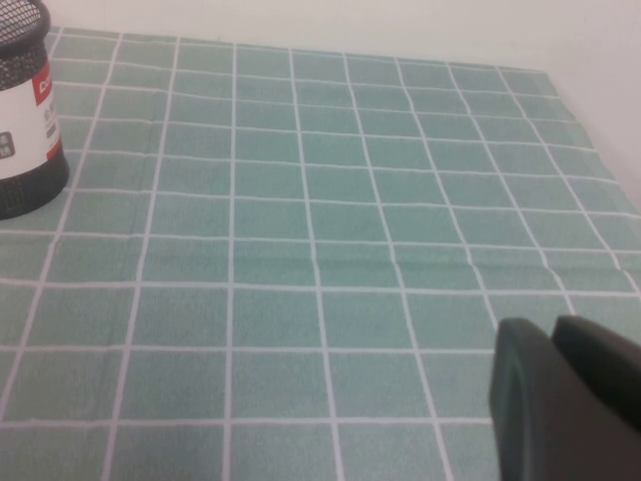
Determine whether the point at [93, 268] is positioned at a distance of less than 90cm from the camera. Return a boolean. True
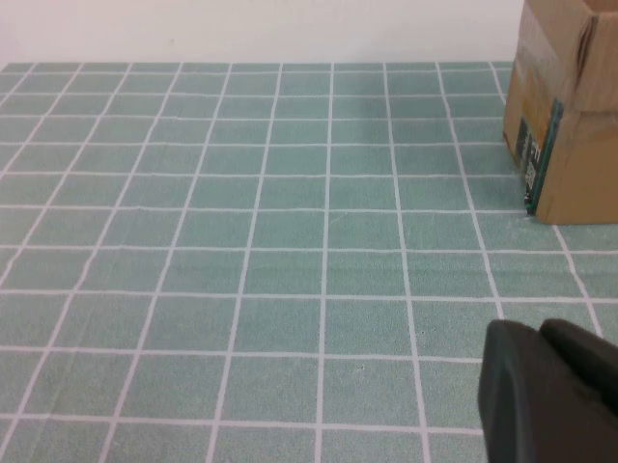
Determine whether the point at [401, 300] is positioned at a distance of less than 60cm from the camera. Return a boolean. True
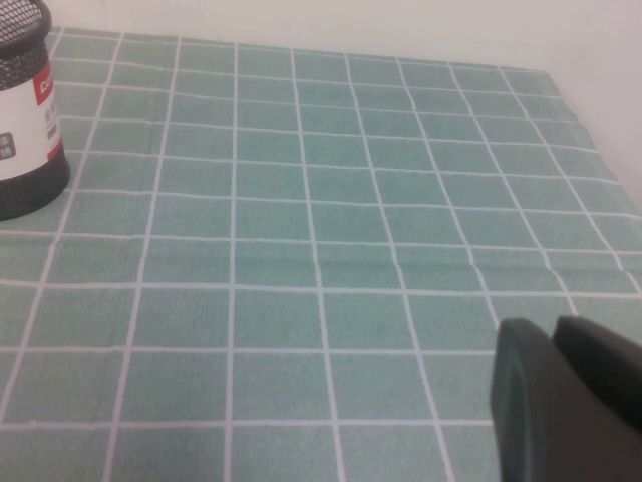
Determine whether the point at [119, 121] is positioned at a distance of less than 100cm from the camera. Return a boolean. True
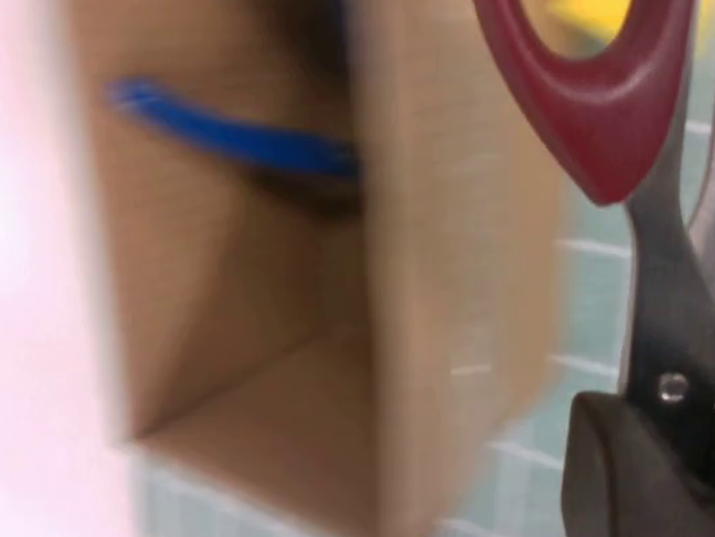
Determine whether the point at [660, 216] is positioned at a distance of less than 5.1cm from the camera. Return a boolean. False
